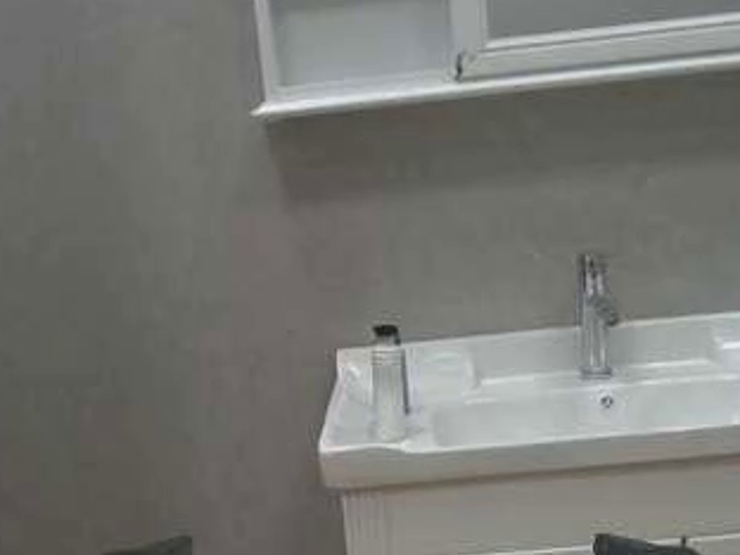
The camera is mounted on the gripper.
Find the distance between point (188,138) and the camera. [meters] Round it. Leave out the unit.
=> 1.47
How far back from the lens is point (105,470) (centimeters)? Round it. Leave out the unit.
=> 154
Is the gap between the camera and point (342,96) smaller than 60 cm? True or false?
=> false
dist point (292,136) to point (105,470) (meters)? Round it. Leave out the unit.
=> 0.64
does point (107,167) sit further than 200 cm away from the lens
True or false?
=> false
